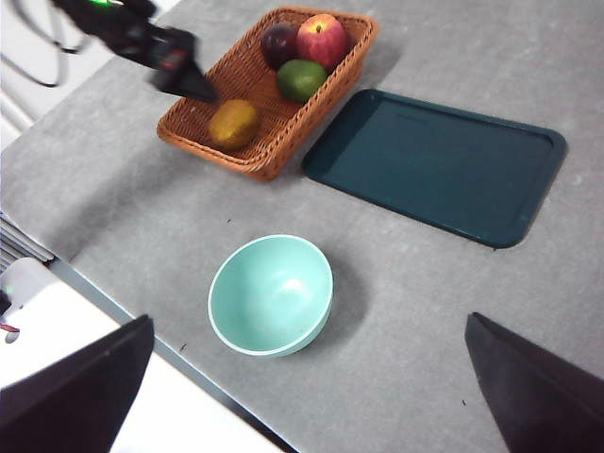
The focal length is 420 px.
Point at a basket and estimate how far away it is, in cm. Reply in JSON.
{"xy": [275, 156], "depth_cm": 48.6}
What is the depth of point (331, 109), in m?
0.586
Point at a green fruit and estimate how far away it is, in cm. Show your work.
Position in the image: (302, 79)
Opposite edges: (282, 95), (316, 62)
Span in the image = sqrt((316 - 282)^2 + (95 - 62)^2) = 47 px
True span: about 6.2 cm
Depth = focal length * true span / span in the image = 420 * 6.2 / 47 = 55.4 cm
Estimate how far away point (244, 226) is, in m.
0.510
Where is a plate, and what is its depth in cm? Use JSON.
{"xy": [436, 165], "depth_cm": 48.7}
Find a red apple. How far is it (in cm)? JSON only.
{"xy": [321, 40], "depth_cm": 55.8}
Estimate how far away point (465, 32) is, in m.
0.608
